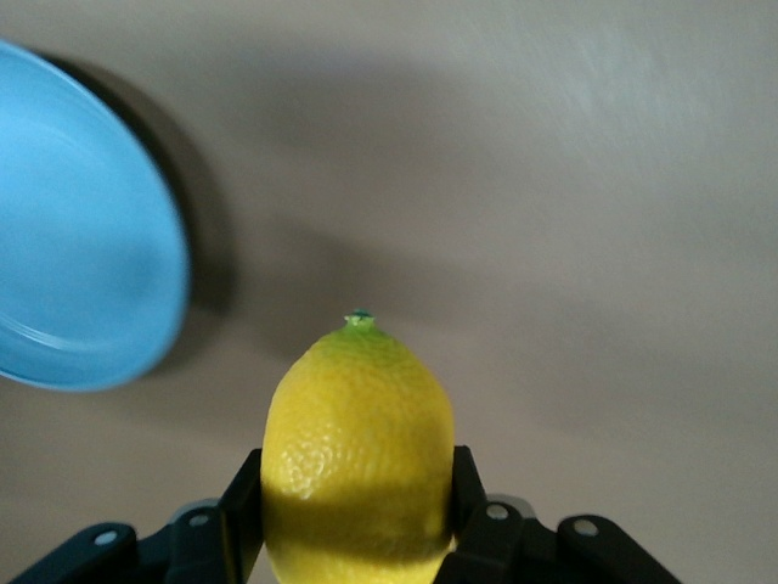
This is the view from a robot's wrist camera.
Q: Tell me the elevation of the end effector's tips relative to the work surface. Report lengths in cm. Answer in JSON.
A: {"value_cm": 11.9}
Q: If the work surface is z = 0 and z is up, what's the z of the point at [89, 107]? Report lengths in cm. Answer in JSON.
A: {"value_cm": 1.8}
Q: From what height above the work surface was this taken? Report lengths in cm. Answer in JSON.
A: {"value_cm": 24.4}
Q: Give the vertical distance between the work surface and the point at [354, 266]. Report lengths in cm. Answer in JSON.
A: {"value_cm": 0.0}
